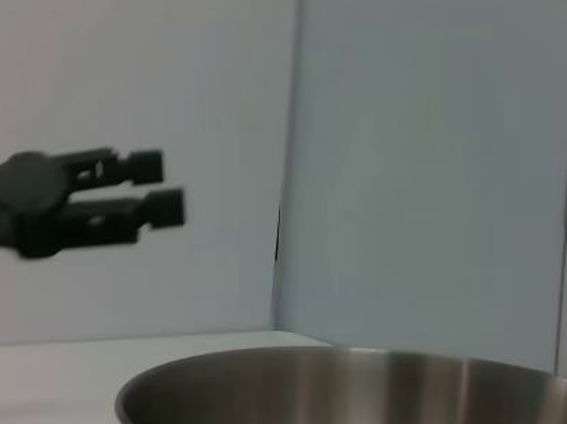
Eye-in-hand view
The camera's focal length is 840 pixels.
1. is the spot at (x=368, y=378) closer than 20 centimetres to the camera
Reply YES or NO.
NO
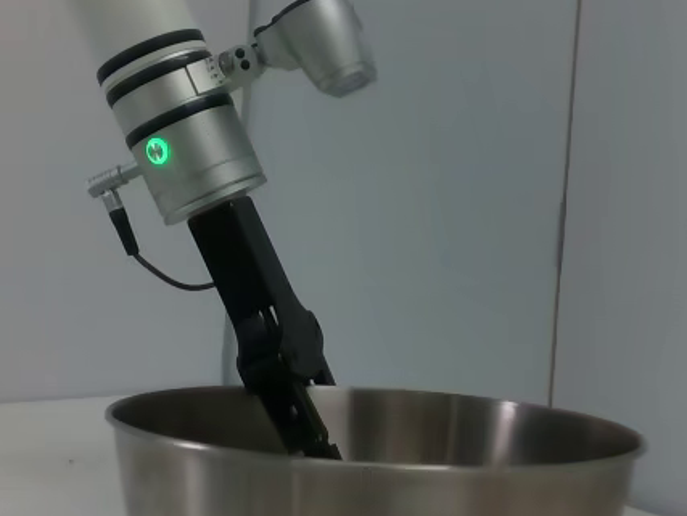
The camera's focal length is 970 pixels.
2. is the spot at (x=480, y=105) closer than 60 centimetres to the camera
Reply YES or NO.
NO
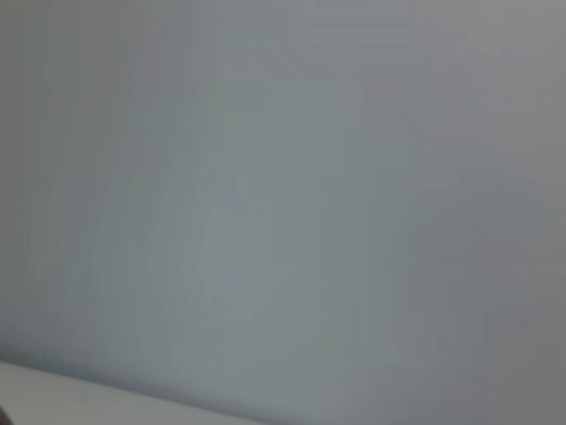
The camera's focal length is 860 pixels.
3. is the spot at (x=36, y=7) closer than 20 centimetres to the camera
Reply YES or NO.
NO
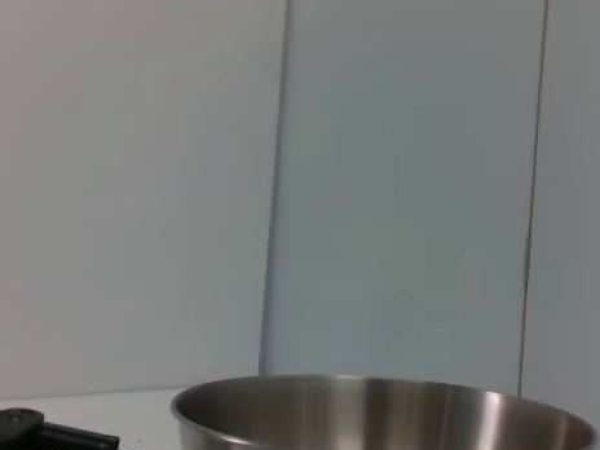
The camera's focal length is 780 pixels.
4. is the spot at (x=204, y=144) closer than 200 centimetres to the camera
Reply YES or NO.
YES
